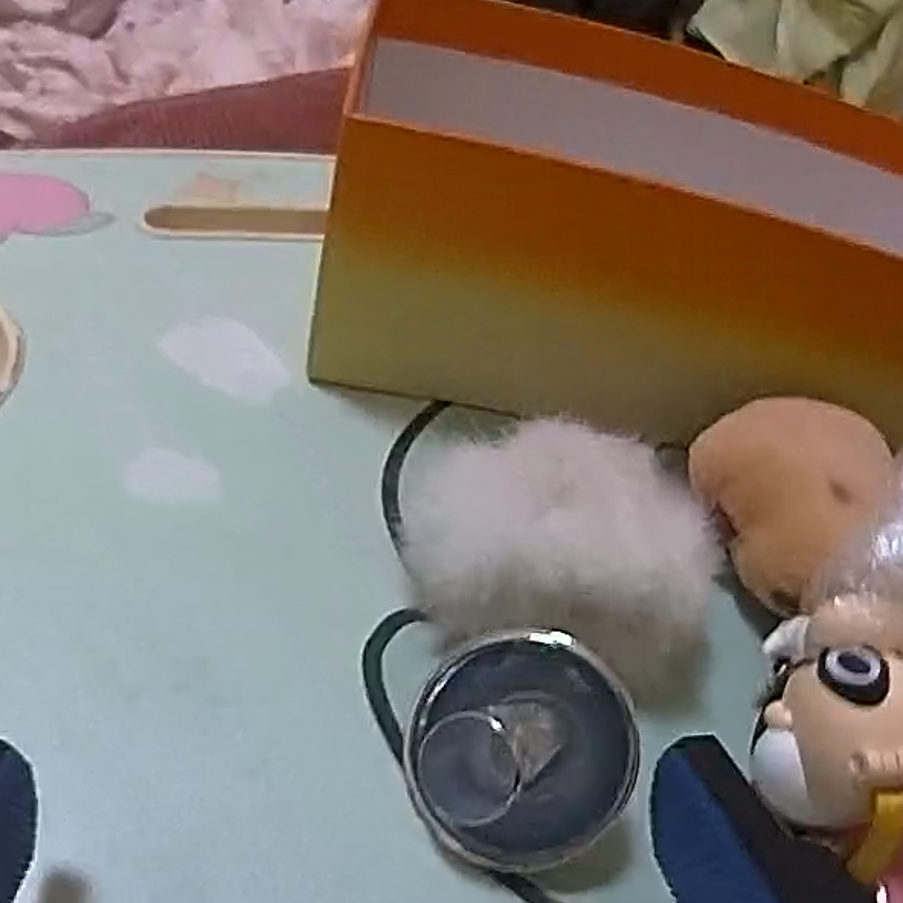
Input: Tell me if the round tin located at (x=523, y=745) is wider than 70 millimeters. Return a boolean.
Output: False
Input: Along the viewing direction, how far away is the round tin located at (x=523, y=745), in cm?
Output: Looks like 12.9 centimeters.
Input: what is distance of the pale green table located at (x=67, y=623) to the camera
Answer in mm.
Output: Roughly 160 millimeters from the viewpoint.
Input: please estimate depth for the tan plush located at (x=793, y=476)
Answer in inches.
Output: The depth is 6.7 inches.
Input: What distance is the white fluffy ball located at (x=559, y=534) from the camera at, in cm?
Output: That's 15.3 centimeters.
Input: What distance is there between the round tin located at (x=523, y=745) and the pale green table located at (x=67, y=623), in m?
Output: My estimate is 0.081 meters.
